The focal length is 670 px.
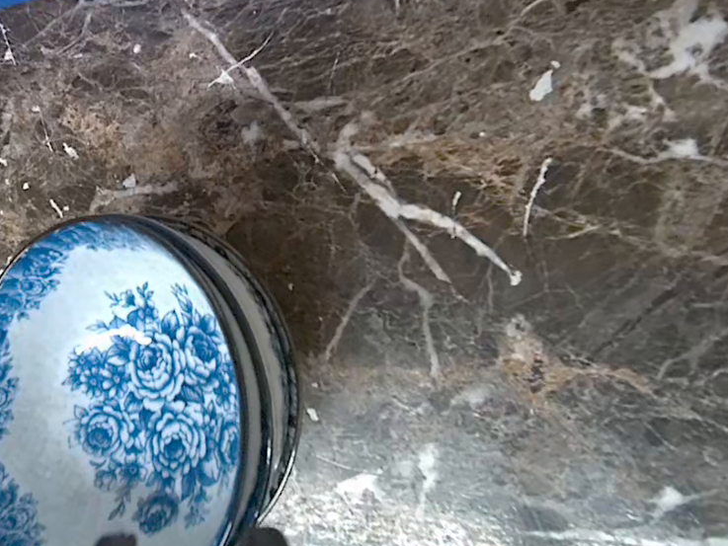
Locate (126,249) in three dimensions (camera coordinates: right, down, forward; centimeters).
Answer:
(-8.1, -0.7, 21.4)

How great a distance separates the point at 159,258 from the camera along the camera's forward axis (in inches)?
8.67

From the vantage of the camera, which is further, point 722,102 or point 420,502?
point 420,502

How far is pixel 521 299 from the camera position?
27.1 centimetres

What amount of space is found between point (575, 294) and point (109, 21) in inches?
8.77

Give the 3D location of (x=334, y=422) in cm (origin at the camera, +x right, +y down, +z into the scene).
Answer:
(-1.6, 5.5, 28.4)

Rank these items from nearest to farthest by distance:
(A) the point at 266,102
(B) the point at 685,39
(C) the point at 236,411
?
1. (C) the point at 236,411
2. (B) the point at 685,39
3. (A) the point at 266,102

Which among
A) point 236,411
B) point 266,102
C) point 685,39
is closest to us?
point 236,411

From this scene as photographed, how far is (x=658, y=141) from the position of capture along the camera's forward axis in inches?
10.29

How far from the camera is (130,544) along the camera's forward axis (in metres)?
0.091

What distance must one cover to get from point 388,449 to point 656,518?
8.9 cm

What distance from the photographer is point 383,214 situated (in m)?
0.275

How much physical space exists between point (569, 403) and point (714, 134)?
99 millimetres

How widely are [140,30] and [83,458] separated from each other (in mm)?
176

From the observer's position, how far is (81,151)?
29.1cm

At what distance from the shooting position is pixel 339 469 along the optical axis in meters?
0.285

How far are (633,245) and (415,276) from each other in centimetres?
7.4

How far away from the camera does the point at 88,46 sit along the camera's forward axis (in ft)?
0.942

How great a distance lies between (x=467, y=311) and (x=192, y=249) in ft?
0.384

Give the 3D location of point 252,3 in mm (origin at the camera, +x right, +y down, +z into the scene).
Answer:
(-49, -110, 276)

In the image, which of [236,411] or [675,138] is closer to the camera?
[236,411]

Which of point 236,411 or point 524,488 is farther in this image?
point 524,488

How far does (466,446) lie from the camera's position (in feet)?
0.911
